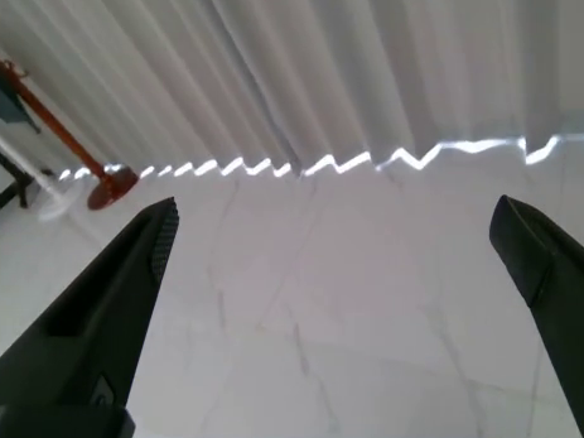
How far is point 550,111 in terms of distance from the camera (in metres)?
1.288

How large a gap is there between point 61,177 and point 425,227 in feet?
9.544

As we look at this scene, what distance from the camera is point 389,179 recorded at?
1.594 meters

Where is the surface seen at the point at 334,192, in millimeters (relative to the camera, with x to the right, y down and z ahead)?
(178, -108, 1682)

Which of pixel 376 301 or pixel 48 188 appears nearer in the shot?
pixel 376 301

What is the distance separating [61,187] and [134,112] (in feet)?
4.573

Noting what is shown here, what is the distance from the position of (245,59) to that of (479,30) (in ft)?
2.599

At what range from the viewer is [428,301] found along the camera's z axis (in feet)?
3.804

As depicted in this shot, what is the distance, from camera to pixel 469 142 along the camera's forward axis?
153.1 centimetres

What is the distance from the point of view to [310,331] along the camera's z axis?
1258mm

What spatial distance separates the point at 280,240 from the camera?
1.618 m

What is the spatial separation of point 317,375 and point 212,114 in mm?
1224

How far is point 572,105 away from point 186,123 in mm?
1578

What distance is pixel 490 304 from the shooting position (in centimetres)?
107.2

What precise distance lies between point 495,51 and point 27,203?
129.99 inches

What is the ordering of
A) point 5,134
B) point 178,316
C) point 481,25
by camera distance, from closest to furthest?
point 481,25
point 178,316
point 5,134

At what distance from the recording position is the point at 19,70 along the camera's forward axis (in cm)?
225.8

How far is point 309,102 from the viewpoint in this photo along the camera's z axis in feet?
5.197

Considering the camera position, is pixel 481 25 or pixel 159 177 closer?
pixel 481 25

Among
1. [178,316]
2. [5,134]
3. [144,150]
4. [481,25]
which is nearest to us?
[481,25]

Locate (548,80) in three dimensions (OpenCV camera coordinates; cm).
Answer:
(78.3, -42.4, 122.1)

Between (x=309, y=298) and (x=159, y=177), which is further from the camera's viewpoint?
(x=159, y=177)

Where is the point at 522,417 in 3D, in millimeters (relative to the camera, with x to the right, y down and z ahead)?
(505, 434, 871)
